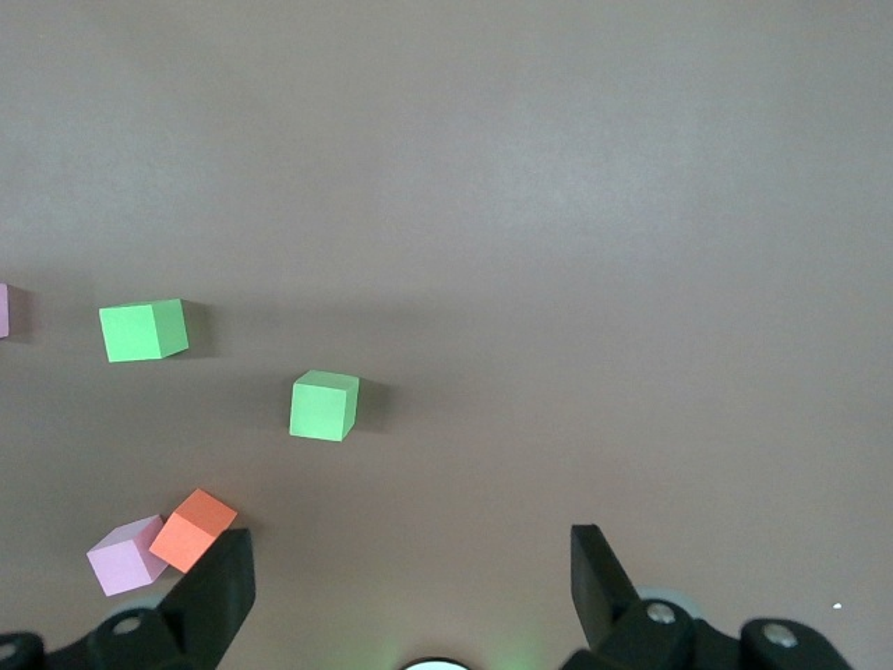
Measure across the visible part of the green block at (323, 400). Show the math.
Real size: about 7.4 cm
Edge pixels: (319, 439), (327, 374)
Apparent size = sqrt((327 - 319)^2 + (439 - 374)^2) = 65 px
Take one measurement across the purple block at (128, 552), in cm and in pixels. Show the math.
Real size: about 7.8 cm
Edge pixels: (121, 527), (139, 586)
Apparent size = sqrt((139 - 121)^2 + (586 - 527)^2) = 62 px
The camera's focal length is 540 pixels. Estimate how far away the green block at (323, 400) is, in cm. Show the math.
Distance = focal length * real size / apparent size = 540 * 7.4 / 65 = 61.5 cm
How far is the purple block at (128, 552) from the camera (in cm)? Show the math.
Distance = focal length * real size / apparent size = 540 * 7.8 / 62 = 67.9 cm
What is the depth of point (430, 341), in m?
0.629
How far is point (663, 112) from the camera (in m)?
0.565
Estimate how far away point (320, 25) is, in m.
0.567
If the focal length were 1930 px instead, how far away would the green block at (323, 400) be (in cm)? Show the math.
Distance = focal length * real size / apparent size = 1930 * 7.4 / 65 = 219.7 cm
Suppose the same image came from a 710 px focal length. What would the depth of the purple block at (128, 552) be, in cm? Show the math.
Distance = focal length * real size / apparent size = 710 * 7.8 / 62 = 89.3 cm
